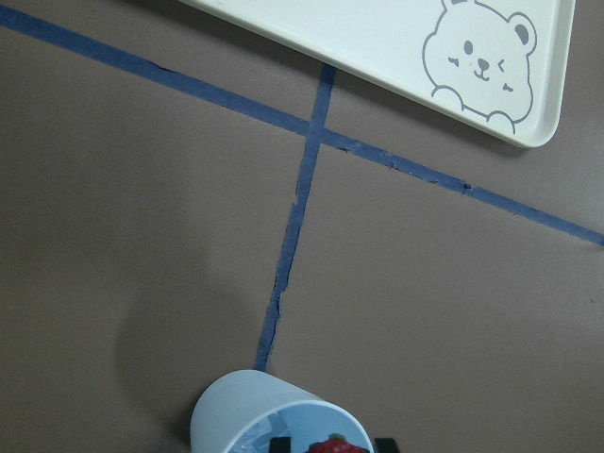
Comparing how far the surface at (585, 117) and the surface at (176, 56) are from the camera, the nearer is the surface at (176, 56).
The camera is separated from the surface at (99, 110) by 0.222 m.
Comparing the surface at (29, 256) with the surface at (214, 185), the object at greater depth is the surface at (214, 185).
The surface at (426, 209) sits 0.308 m from the camera.
